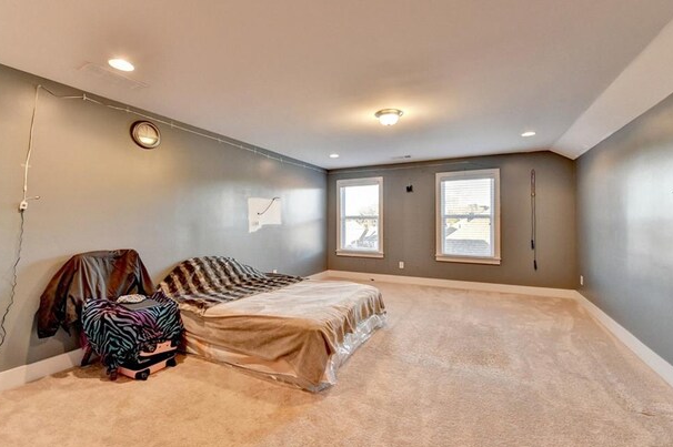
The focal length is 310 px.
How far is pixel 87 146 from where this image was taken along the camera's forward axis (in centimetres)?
277

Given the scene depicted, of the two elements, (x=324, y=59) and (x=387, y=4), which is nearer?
(x=387, y=4)

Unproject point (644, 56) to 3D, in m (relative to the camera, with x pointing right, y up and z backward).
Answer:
(2.09, 1.14, -2.06)

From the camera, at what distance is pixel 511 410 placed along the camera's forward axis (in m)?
2.00

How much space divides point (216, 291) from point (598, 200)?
4.73 metres

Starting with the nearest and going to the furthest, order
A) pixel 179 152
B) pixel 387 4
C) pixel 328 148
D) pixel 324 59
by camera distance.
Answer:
pixel 387 4 → pixel 324 59 → pixel 179 152 → pixel 328 148

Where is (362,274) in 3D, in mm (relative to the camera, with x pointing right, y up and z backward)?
(542, -1039, -6348)

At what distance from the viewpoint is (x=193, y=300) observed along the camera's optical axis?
9.75ft

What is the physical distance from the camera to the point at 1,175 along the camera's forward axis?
2.30 metres

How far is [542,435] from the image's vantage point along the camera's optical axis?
176 centimetres

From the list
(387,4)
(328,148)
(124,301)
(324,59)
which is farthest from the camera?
(328,148)

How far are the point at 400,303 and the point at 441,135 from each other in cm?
243

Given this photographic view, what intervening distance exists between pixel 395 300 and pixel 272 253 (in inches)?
82.4

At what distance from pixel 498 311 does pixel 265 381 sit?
3.21 metres

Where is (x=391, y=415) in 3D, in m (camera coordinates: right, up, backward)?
(0.35, -1.20, -1.96)

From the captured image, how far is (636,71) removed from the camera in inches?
88.0

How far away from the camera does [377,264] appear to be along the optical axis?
6.26 m

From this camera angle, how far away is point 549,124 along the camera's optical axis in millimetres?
3618

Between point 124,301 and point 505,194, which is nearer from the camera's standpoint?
point 124,301

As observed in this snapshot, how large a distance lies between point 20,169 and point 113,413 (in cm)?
195

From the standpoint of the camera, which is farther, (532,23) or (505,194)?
(505,194)

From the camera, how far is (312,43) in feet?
6.54

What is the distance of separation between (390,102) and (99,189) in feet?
9.25
